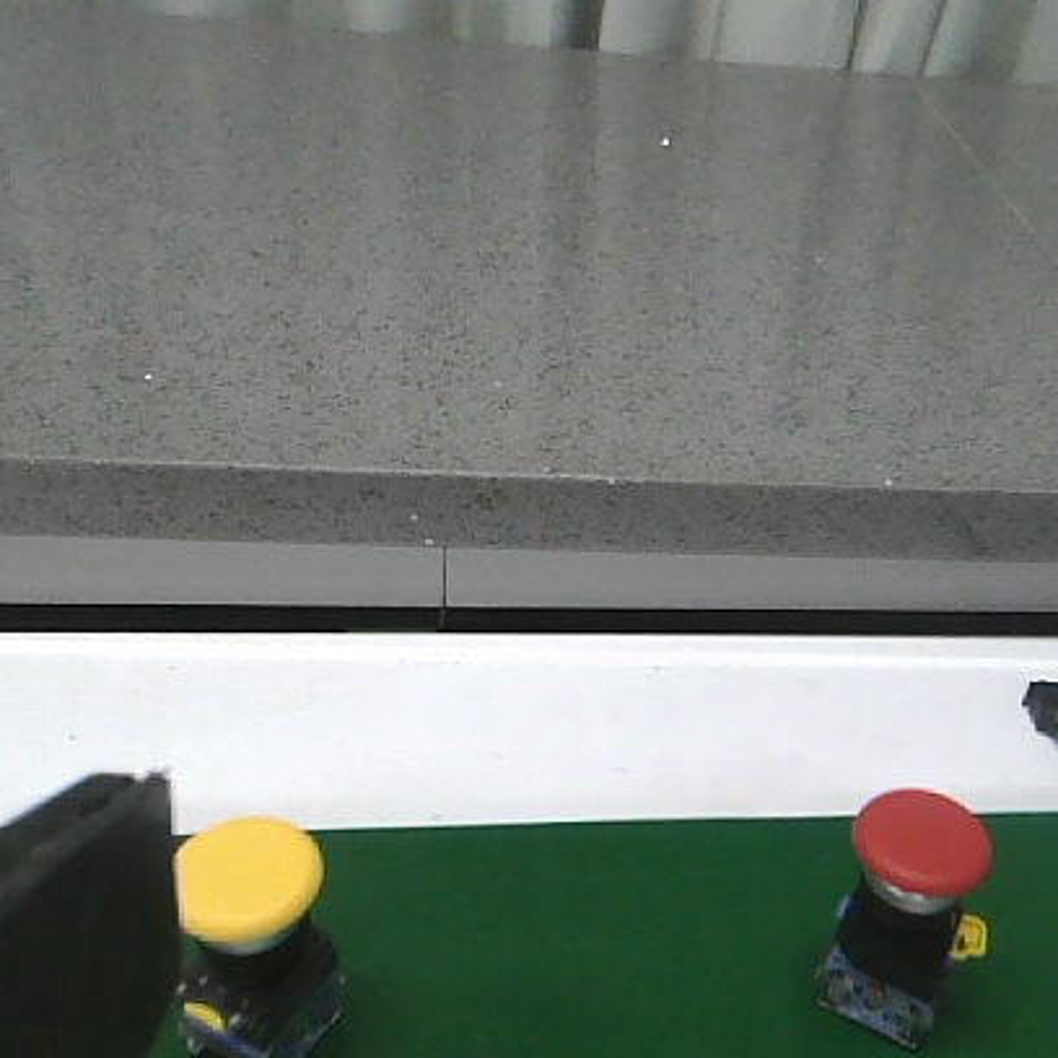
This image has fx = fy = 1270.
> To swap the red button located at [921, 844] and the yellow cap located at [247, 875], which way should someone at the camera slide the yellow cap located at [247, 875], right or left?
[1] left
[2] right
[2] right
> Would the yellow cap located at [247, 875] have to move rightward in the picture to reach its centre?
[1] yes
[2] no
[1] yes
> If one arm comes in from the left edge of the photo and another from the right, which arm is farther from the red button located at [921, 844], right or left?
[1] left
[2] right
[1] left
